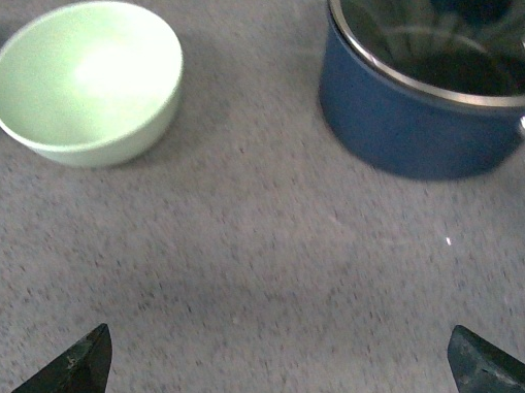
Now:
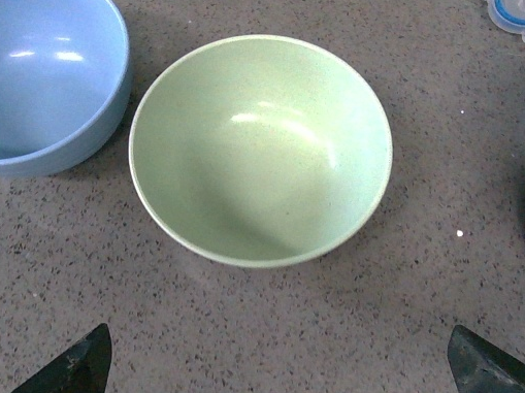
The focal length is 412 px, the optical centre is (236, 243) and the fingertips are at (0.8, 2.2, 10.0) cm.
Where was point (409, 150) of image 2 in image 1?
[229, 76]
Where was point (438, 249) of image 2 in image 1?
[257, 138]
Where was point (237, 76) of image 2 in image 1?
[71, 39]
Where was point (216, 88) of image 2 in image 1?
[57, 49]
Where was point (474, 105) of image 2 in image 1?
[277, 37]
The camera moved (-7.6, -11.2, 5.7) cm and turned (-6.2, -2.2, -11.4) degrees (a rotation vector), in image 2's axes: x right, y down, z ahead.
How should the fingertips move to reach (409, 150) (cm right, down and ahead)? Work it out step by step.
Match in image 1: (229, 76)
Lens distortion: small
Without the rotation = (229, 76) rotated by (6.2, 2.2, 11.4) degrees = (284, 25)
Parallax in x = 284 - 409 = -125 px
Pixels from centre = 284 - 236 = 48 px
Depth = (focal length × move right - pixels from centre × move ahead) / parallax = (412 × (-7.6) - 48 × 5.7) / (-125) = (-3131.2 - 273.6) / (-125) = -3404.8 / (-125) = 27.2 cm
Right of the camera = (x - centre x) × depth / focal length = (409 - 236) × 27.2 / 412 = 11.4 cm
Down from the camera = (y - centre y) × depth / focal length = (150 - 243) × 27.2 / 412 = -6.1 cm
From the fingertips = (right, down, depth) - fingertips = (11.4, -6.1, 27.2) - (0.8, 2.2, 10.0) = (10.6, -8.3, 17.2) cm
Is that point where the fingertips would close? no
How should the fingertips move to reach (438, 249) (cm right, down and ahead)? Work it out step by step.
Match in image 1: (257, 138)
Lens distortion: small
Without the rotation = (257, 138) rotated by (6.2, 2.2, 11.4) degrees = (299, 97)
Parallax in y = 97 - 249 = -152 px
Pixels from centre = 97 - 243 = -146 px
Depth = (focal length × move down - pixels from centre × move ahead) / parallax = (412 × (-11.2) - (-146) × 5.7) / (-152) = (-4614.4 - (-832.2)) / (-152) = -3782.2 / (-152) = 24.9 cm
Right of the camera = (x - centre x) × depth / focal length = (438 - 236) × 24.9 / 412 = 12.2 cm
Down from the camera = (y - centre y) × depth / focal length = (249 - 243) × 24.9 / 412 = 0.4 cm
From the fingertips = (right, down, depth) - fingertips = (12.2, 0.4, 24.9) - (0.8, 2.2, 10.0) = (11.4, -1.8, 14.9) cm
Is that point where the fingertips would close? no
